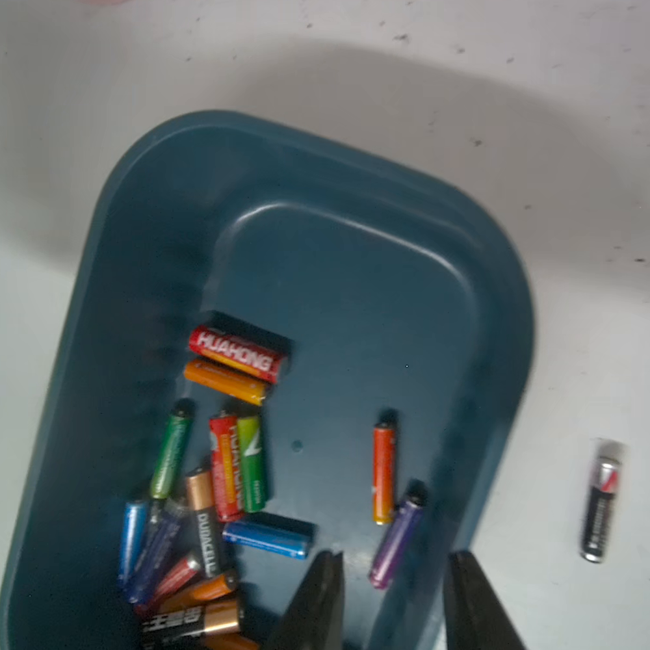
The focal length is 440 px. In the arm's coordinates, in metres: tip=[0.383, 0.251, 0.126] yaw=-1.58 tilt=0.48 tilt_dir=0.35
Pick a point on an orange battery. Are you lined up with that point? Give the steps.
Orange battery: pixel (383, 472)
Going straight down, the gripper lands at: (426, 438)
Offset right in the image ≈ -0.019 m
Offset up in the image ≈ -0.014 m
Image right, in the arm's axes = (cos(yaw), sin(yaw)) = (cos(-1.58), sin(-1.58)) = (-0.009, -1.000)
Image up, in the arm's axes = (-sin(yaw), cos(yaw)) = (1.000, -0.009)
Move = offset right × image right + offset up × image up = -0.019 × (-0.009, -1.000) + (-0.014) × (1.000, -0.009) = (-0.014, 0.019) m
Target = tip + move = (0.383, 0.251) + (-0.014, 0.019) = (0.369, 0.270) m
Distance to move = √((-0.014)² + 0.019²) = 0.024 m
Lined up (within 0.02 m)? 0.024 ≥ 0.02, so no
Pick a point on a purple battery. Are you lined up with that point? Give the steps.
Purple battery: pixel (396, 533)
Going straight down, the gripper lands at: (426, 438)
Offset right in the image ≈ -0.013 m
Offset up in the image ≈ -0.041 m
Image right, in the arm's axes = (cos(yaw), sin(yaw)) = (cos(-1.58), sin(-1.58)) = (-0.009, -1.000)
Image up, in the arm's axes = (-sin(yaw), cos(yaw)) = (1.000, -0.009)
Move = offset right × image right + offset up × image up = -0.013 × (-0.009, -1.000) + (-0.041) × (1.000, -0.009) = (-0.041, 0.013) m
Target = tip + move = (0.383, 0.251) + (-0.041, 0.013) = (0.342, 0.264) m
Distance to move = √((-0.041)² + 0.013²) = 0.043 m
Lined up (within 0.02 m)? 0.043 ≥ 0.02, so no
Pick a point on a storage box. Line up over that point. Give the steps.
Storage box: pixel (364, 257)
Going straight down, the gripper lands at: (426, 438)
Offset right in the image ≈ -0.030 m
Offset up in the image ≈ 0.080 m
Image right, in the arm's axes = (cos(yaw), sin(yaw)) = (cos(-1.58), sin(-1.58)) = (-0.009, -1.000)
Image up, in the arm's axes = (-sin(yaw), cos(yaw)) = (1.000, -0.009)
Move = offset right × image right + offset up × image up = -0.030 × (-0.009, -1.000) + 0.080 × (1.000, -0.009) = (0.080, 0.029) m
Target = tip + move = (0.383, 0.251) + (0.080, 0.029) = (0.463, 0.280) m
Distance to move = √(0.080² + 0.029²) = 0.085 m
Lined up already (within 0.02 m)? 0.085 ≥ 0.02, so no
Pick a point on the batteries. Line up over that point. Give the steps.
Batteries: pixel (226, 472)
Going straight down, the gripper lands at: (426, 438)
Offset right in the image ≈ -0.096 m
Offset up in the image ≈ -0.018 m
Image right, in the arm's axes = (cos(yaw), sin(yaw)) = (cos(-1.58), sin(-1.58)) = (-0.009, -1.000)
Image up, in the arm's axes = (-sin(yaw), cos(yaw)) = (1.000, -0.009)
Move = offset right × image right + offset up × image up = -0.096 × (-0.009, -1.000) + (-0.018) × (1.000, -0.009) = (-0.017, 0.096) m
Target = tip + move = (0.383, 0.251) + (-0.017, 0.096) = (0.366, 0.347) m
Distance to move = √((-0.017)² + 0.096²) = 0.097 m
Lined up already (within 0.02 m)? 0.097 ≥ 0.02, so no
